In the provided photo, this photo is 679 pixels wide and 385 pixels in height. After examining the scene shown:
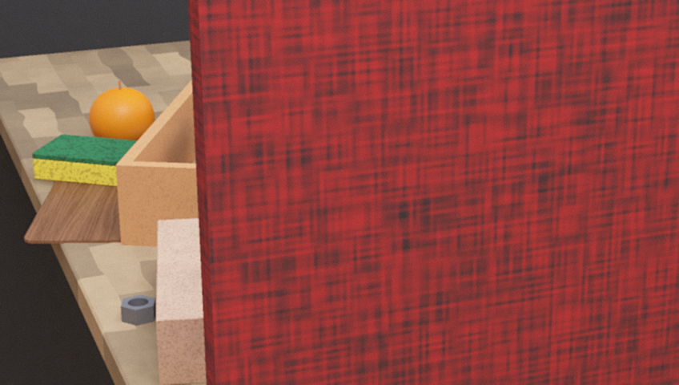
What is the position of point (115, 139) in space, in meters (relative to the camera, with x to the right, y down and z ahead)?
(-0.228, -0.054, 1.496)

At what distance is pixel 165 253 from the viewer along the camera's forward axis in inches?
45.22

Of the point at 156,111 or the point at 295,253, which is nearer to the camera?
the point at 295,253

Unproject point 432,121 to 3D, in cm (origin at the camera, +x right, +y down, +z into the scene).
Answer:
(4.6, -3.5, 72.2)

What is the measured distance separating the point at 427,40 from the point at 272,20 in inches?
3.12

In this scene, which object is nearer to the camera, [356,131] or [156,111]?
[356,131]

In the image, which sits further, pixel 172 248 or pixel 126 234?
pixel 126 234

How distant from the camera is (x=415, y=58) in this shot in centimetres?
70.8

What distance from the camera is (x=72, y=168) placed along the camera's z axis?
144.8 cm

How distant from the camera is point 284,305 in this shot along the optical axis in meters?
0.73

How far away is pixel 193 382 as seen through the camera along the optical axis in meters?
1.05

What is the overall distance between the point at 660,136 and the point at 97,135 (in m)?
0.87

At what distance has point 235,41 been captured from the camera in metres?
0.67

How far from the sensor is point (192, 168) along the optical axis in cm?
127.1

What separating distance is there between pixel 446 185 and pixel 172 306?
0.37 meters

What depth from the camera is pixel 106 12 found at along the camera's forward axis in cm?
195.5

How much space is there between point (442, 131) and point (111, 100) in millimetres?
848
